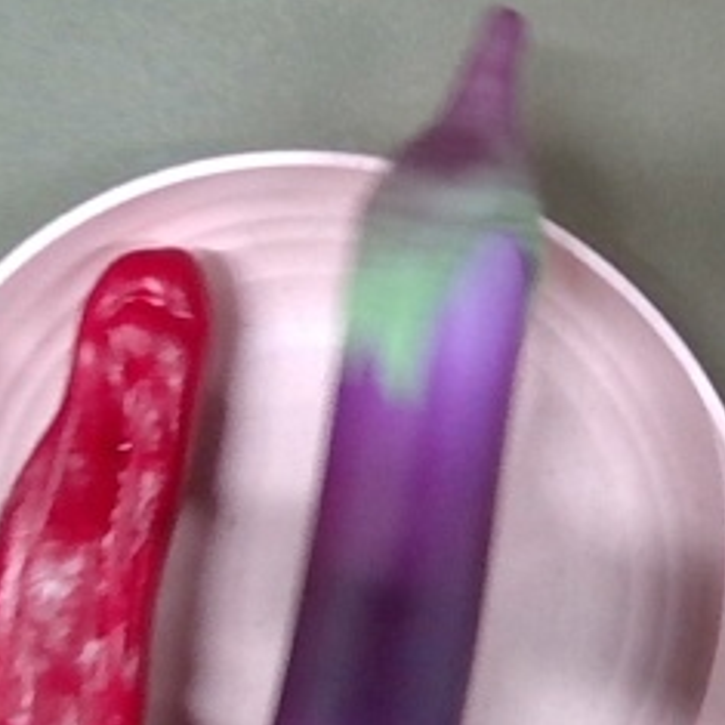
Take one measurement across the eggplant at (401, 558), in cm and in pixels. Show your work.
Physical span ≈ 3.5 cm
Edges: (312, 537), (486, 579)
Span in the image = √((486 − 312)² + (579 − 537)²) = 179 px
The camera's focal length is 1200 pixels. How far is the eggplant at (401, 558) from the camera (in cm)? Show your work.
Distance from the camera = focal length × physical span ÷ span in the image = 1200 × 3.5 ÷ 179 = 23.5 cm
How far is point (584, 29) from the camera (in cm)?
26.7
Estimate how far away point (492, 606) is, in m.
0.28
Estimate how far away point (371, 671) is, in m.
0.23
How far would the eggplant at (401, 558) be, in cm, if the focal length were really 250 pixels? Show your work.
Distance from the camera = focal length × physical span ÷ span in the image = 250 × 3.5 ÷ 179 = 4.9 cm
